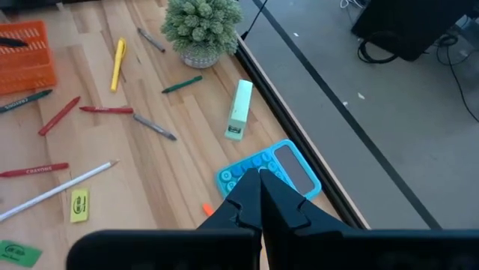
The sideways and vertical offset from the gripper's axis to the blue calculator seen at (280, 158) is 6.5 centimeters to the right and 12.9 centimeters down.
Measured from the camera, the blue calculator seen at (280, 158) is 42.4 centimeters away.
